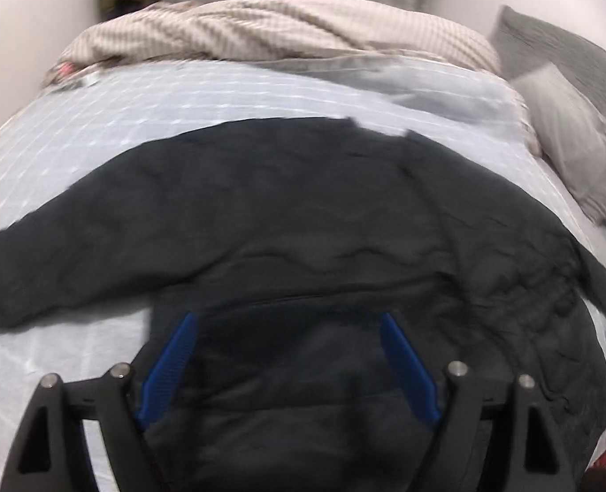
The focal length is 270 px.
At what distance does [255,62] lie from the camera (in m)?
0.626

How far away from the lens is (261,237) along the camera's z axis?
224mm

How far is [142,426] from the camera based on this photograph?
2.16 inches

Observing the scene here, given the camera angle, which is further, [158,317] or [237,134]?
[237,134]

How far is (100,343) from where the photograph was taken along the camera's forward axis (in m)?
0.179

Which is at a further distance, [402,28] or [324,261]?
[402,28]

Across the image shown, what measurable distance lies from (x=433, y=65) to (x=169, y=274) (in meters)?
0.820

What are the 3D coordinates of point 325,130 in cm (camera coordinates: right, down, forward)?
(3.4, -16.4, 36.1)

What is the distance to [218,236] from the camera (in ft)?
0.722

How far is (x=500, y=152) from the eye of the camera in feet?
2.010

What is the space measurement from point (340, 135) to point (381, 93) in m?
0.387

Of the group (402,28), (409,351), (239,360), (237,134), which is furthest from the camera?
(402,28)

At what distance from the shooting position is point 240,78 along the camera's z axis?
565 mm

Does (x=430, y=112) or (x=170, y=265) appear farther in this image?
(x=430, y=112)

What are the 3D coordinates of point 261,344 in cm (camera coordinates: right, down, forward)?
(-3.0, 7.1, 18.6)

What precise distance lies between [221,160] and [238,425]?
250 millimetres

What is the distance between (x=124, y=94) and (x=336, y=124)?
1.695 feet

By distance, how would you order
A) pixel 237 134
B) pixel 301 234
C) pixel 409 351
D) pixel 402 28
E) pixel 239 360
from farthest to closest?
pixel 402 28 > pixel 237 134 > pixel 301 234 > pixel 239 360 > pixel 409 351

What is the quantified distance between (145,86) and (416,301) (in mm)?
716

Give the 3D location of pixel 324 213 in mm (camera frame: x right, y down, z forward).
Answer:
(20, -30, 252)

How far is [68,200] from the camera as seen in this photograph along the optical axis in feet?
0.669

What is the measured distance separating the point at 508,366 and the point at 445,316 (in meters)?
0.085

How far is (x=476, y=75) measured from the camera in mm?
596
